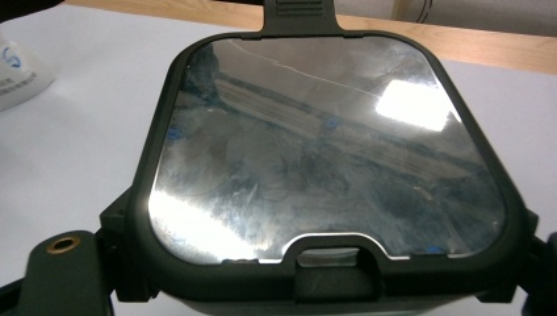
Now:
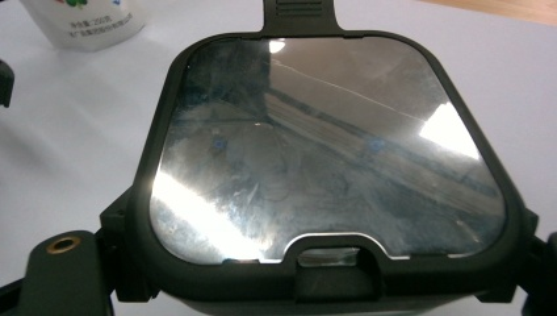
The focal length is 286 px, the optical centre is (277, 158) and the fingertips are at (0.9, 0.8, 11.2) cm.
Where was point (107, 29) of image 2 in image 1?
[10, 90]
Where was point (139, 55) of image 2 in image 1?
[46, 111]
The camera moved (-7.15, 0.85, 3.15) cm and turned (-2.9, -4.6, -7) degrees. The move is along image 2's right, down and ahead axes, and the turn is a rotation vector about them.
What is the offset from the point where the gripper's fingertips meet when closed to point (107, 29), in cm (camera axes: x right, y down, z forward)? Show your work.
Same point in image 1: (10, 90)
Lens distortion: small
Corrected for the turn = (10, 90) rotated by (2.9, 4.6, 7) degrees = (57, 50)
Disparity in x = 57 − 107 = -50 px
Pixels from centre = 57 − 277 = -220 px
Depth = (focal length × move right − pixels from centre × move ahead) ÷ disparity = (286 × (-7.15) − (-220) × 3.15) ÷ (-50) = (-2044.9 − (-693)) ÷ (-50) = -1351.9 ÷ (-50) = 27.0 cm
Right of the camera ≈ -16.2 cm
Down from the camera ≈ -12.3 cm
Offset = (right, down, depth) − fingertips = (-16.2, -12.3, 27.0) − (0.9, 0.8, 11.2) = (-17.1, -13.1, 15.8) cm
Between the fingers? no
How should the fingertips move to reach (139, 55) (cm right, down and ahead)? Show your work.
Same point in image 1: (46, 111)
Lens distortion: small
Corrected for the turn = (46, 111) rotated by (2.9, 4.6, 7) degrees = (87, 74)
Disparity in x = 87 − 139 = -52 px
Pixels from centre = 87 − 277 = -190 px
Depth = (focal length × move right − pixels from centre × move ahead) ÷ disparity = (286 × (-7.15) − (-190) × 3.15) ÷ (-52) = (-2044.9 − (-598.5)) ÷ (-52) = -1446.4 ÷ (-52) = 27.8 cm
Right of the camera = (x − centre x) × depth ÷ focal length = (139 − 277) × 27.8 ÷ 286 = -13.4 cm
Down from the camera = (y − centre y) × depth ÷ focal length = (55 − 158) × 27.8 ÷ 286 = -10.0 cm
Offset = (right, down, depth) − fingertips = (-13.4, -10.0, 27.8) − (0.9, 0.8, 11.2) = (-14.3, -10.8, 16.6) cm
Between the fingers? no
